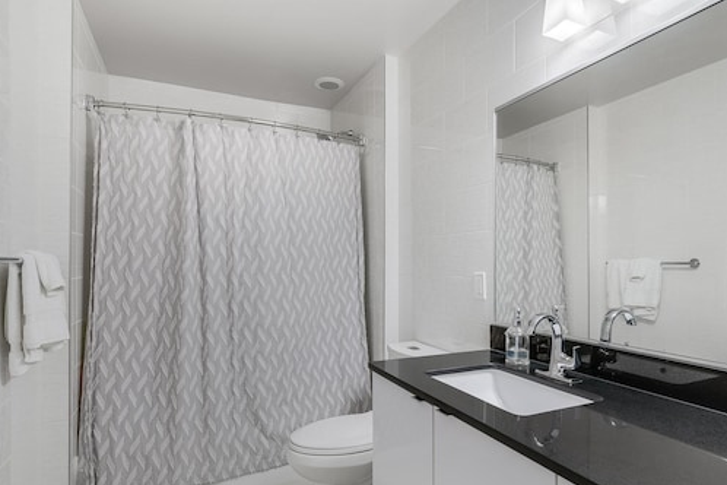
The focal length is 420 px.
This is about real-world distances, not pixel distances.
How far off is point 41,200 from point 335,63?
1.63 metres

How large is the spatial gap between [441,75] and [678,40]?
3.70 feet

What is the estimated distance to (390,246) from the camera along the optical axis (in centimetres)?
243

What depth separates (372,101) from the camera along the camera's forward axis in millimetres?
2603

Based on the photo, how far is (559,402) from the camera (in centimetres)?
112

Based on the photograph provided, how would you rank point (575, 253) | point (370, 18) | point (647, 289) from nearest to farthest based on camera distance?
1. point (647, 289)
2. point (575, 253)
3. point (370, 18)

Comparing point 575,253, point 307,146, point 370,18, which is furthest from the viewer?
point 307,146

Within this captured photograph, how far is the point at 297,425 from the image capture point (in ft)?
7.71

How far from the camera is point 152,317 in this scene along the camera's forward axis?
212cm

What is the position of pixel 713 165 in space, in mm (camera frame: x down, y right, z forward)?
(-188, 868, 1004)

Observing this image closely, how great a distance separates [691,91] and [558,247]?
1.89ft

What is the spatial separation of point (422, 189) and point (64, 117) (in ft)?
5.31

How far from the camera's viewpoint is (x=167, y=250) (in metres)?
2.18

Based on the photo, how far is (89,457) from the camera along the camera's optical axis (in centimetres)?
196

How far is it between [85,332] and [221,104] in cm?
166

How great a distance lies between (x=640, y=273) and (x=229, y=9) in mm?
2033

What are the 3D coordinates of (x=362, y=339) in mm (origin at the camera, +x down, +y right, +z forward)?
(600, 1, 2550)

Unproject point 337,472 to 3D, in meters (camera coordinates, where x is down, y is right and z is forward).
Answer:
(0.94, -0.10, 1.68)

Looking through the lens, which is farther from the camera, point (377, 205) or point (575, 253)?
point (377, 205)

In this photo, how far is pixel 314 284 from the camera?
2478 mm

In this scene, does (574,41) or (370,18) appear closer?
(574,41)

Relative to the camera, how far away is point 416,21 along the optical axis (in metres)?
2.13
